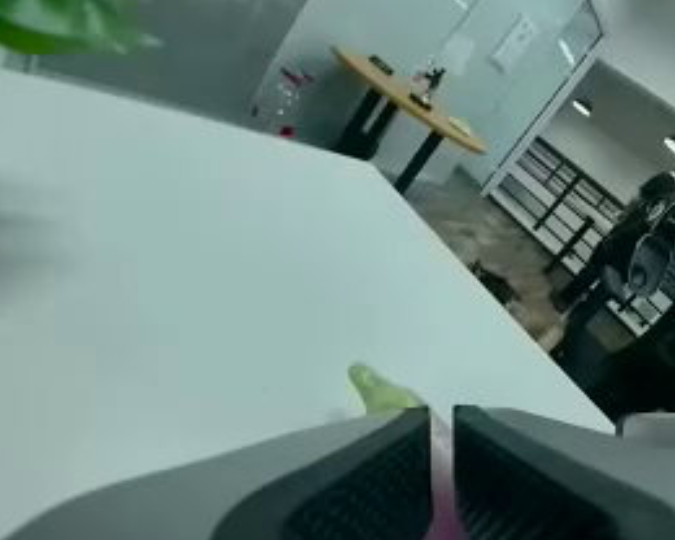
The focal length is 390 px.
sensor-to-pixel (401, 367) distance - 0.3 meters
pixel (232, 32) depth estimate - 1.7 meters
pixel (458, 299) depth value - 0.4 meters
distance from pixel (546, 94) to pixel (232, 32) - 3.0 meters
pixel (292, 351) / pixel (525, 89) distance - 3.6 meters
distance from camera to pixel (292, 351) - 0.2 meters
